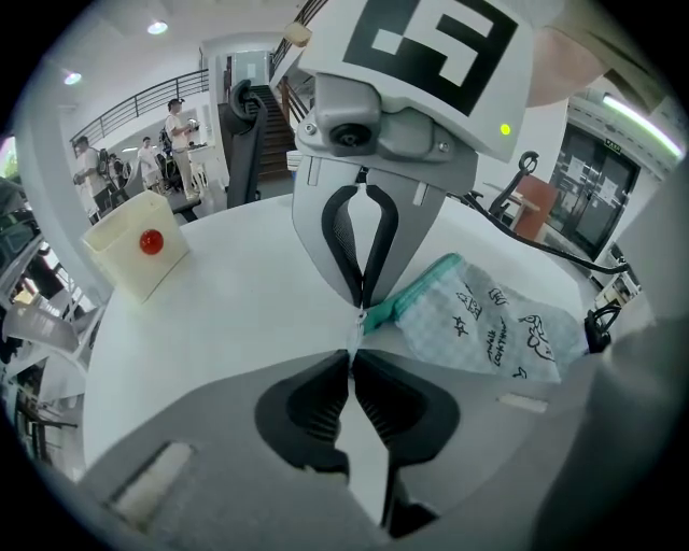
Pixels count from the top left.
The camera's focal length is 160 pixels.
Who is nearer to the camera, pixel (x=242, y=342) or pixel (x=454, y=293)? Pixel (x=242, y=342).
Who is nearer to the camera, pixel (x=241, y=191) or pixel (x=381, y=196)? Pixel (x=381, y=196).
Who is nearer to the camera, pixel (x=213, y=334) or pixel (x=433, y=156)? Pixel (x=433, y=156).
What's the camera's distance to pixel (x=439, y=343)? 0.098 meters.
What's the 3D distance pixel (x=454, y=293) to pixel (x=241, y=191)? 0.639 meters.
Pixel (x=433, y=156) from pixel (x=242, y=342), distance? 0.187 meters.
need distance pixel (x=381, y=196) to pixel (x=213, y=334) 0.173 meters.
